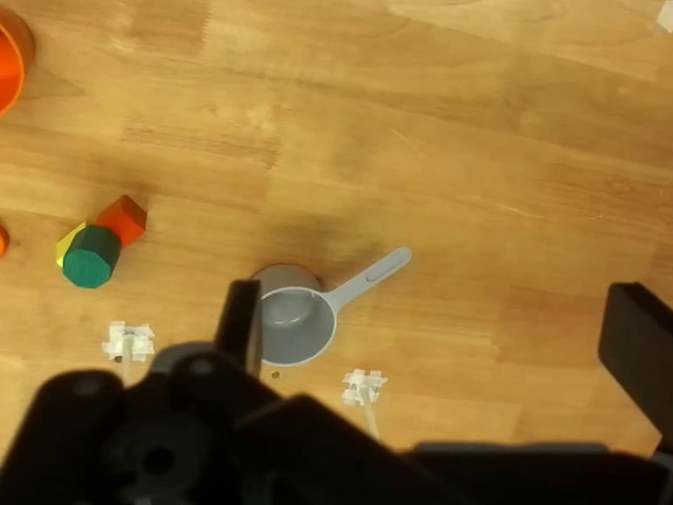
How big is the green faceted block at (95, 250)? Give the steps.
Actual size ≈ 5.2 cm
Opposite edges: (77, 286), (107, 228)
Size in the image = √((107 − 77)² + (286 − 228)²) = 65 px
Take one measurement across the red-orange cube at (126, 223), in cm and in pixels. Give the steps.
Actual size ≈ 3.7 cm
Opposite edges: (108, 206), (140, 236)
Size in the image = √((140 − 108)² + (236 − 206)²) = 44 px
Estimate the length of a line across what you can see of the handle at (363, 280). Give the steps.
Actual size ≈ 8.7 cm
Opposite edges: (329, 304), (409, 248)
Size in the image = √((409 − 329)² + (304 − 248)²) = 98 px
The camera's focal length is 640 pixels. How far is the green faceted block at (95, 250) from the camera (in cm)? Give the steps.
Distance = focal length × actual size ÷ size in the image = 640 × 5.2 ÷ 65 = 51.2 cm
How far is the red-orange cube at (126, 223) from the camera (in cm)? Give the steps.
Distance = focal length × actual size ÷ size in the image = 640 × 3.7 ÷ 44 = 53.8 cm
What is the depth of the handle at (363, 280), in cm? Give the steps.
Distance = focal length × actual size ÷ size in the image = 640 × 8.7 ÷ 98 = 56.8 cm
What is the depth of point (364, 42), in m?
0.540
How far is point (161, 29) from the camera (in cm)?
50.8
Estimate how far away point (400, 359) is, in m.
0.693
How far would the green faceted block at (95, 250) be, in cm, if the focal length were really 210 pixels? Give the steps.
Distance = focal length × actual size ÷ size in the image = 210 × 5.2 ÷ 65 = 16.8 cm
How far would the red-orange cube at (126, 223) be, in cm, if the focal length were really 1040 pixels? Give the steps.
Distance = focal length × actual size ÷ size in the image = 1040 × 3.7 ÷ 44 = 87.5 cm
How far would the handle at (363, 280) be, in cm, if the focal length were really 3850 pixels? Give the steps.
Distance = focal length × actual size ÷ size in the image = 3850 × 8.7 ÷ 98 = 341.8 cm
